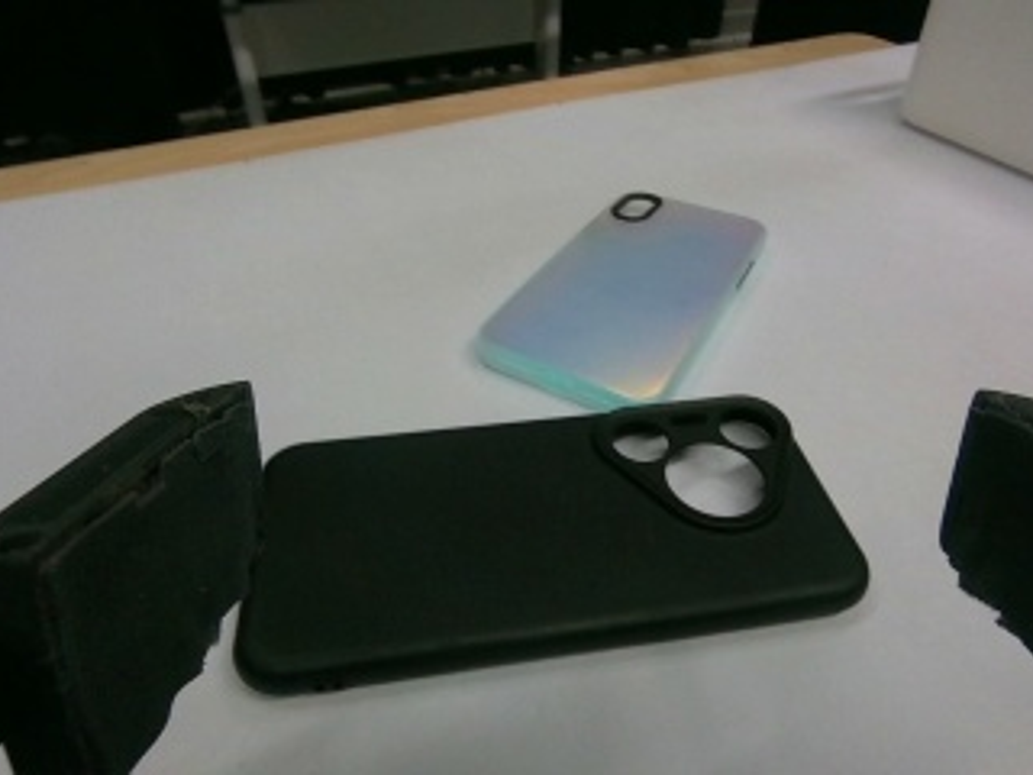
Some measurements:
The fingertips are 0.087 meters off the table.
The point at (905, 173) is 0.000 meters above the table.
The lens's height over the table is 0.168 meters.
